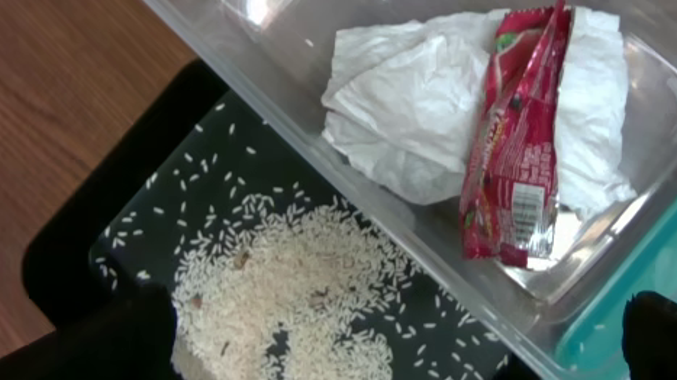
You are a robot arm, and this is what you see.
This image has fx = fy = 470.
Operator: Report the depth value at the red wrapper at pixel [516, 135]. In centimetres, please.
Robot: 23.6 centimetres
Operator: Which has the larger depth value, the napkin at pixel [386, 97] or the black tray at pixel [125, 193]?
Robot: the black tray
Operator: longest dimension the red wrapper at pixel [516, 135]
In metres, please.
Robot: 0.131 metres
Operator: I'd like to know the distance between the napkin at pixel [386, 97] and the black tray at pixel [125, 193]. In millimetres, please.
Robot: 198 millimetres
